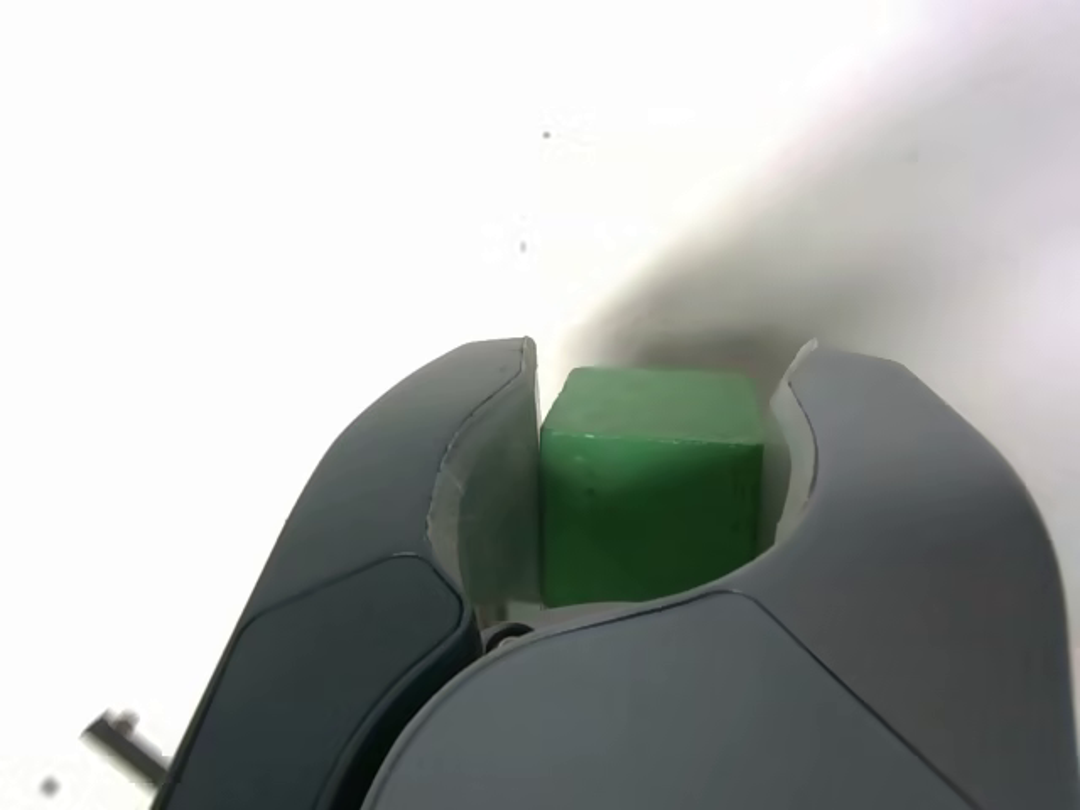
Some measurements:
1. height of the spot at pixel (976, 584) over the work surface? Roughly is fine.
167 mm
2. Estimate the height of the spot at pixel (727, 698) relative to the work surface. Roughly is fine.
179 mm
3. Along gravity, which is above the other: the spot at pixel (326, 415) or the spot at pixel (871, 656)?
the spot at pixel (871, 656)
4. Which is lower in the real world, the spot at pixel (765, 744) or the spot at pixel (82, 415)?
the spot at pixel (82, 415)
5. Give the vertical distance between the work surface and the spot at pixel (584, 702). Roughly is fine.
179 mm
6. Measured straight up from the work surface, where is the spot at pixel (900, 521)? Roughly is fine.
159 mm
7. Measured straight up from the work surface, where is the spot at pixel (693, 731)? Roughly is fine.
182 mm
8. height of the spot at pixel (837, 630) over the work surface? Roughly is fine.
172 mm
